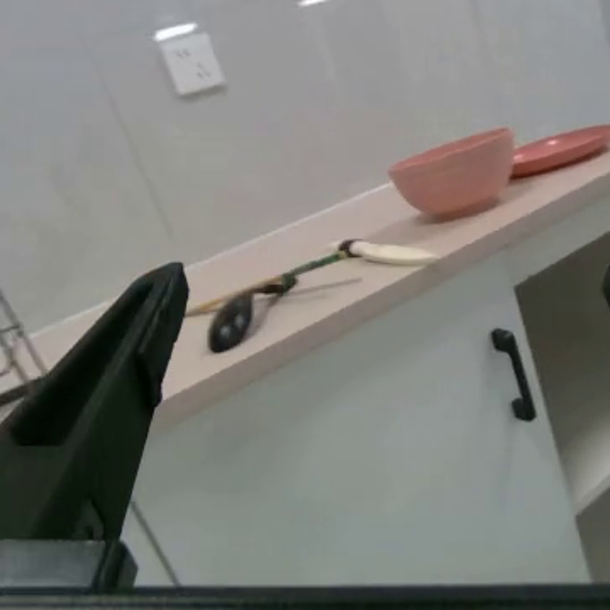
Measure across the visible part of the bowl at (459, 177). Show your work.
Actual size ≈ 12.9 cm
Opposite edges: (403, 197), (513, 160)
Size in the image = √((513 - 403)² + (197 - 160)²) = 116 px
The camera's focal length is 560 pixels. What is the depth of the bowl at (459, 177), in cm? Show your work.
Distance from the camera = focal length × actual size / size in the image = 560 × 12.9 / 116 = 62.3 cm
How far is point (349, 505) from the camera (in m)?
0.514
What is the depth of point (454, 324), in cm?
54.8
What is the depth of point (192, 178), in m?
1.009
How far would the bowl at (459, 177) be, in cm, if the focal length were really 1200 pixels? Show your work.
Distance from the camera = focal length × actual size / size in the image = 1200 × 12.9 / 116 = 133.4 cm
